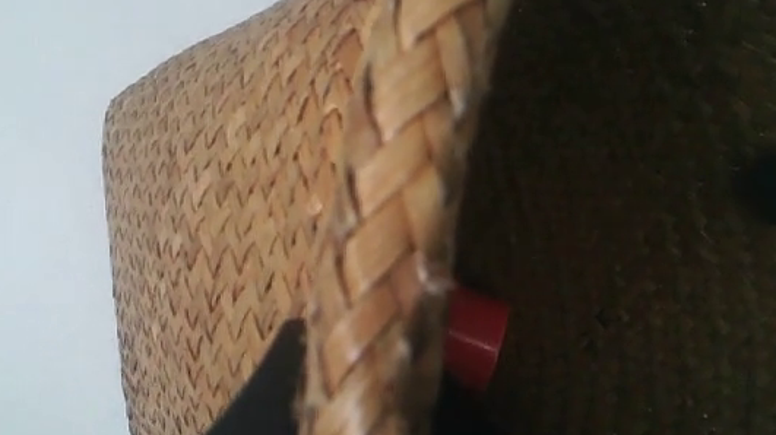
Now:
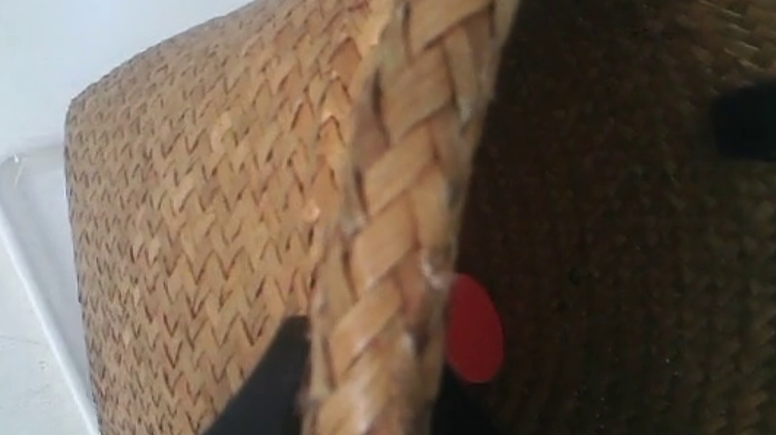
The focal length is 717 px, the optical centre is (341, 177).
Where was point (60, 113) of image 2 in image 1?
hidden
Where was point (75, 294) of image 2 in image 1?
hidden
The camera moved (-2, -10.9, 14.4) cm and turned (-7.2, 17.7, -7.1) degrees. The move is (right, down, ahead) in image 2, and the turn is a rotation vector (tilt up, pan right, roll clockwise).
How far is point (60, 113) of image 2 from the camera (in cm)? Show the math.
Match in image 1: hidden, so can't triangulate
Depth ≈ 47.3 cm
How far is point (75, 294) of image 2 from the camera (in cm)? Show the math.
Match in image 1: hidden, so can't triangulate
Depth ≈ 41.1 cm
